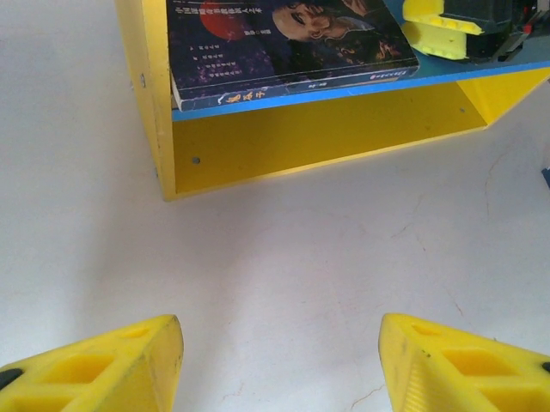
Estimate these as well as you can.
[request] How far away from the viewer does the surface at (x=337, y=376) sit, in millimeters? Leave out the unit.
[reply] 324
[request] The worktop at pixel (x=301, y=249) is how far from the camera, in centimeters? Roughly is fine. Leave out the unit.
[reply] 37
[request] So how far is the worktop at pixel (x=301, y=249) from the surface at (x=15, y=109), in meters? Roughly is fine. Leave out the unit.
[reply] 0.35
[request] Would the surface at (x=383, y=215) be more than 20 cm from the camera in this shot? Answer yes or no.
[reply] Yes
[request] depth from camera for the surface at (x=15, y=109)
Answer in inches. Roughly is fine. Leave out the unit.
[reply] 15
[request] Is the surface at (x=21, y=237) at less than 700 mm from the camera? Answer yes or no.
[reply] Yes
